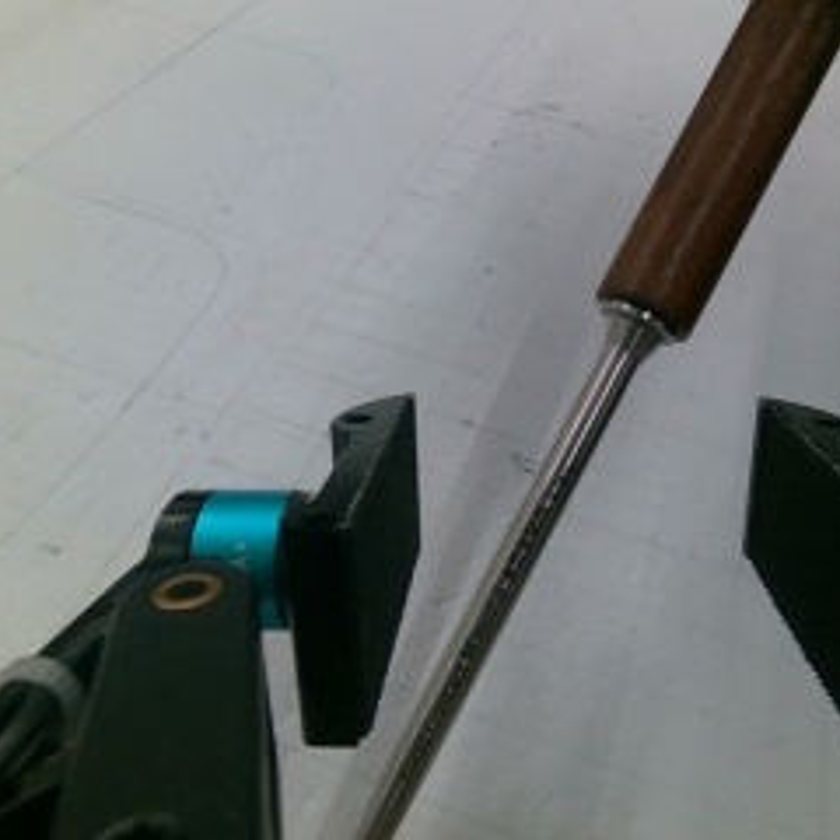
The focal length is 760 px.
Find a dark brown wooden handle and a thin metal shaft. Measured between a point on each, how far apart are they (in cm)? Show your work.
Dark brown wooden handle: pixel (726, 159), depth ≈ 11.9 cm
Thin metal shaft: pixel (638, 330), depth ≈ 11.2 cm
Offset across the image ≈ 3.2 cm
Depth offset = 11.9 − 11.2 = 0.7 cm
Distance = √(offset across the image² + depth offset²) = √(3.2² + 0.7²) = 3.3 cm
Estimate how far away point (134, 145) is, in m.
0.293
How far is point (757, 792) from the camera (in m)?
0.167
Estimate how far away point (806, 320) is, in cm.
27.2
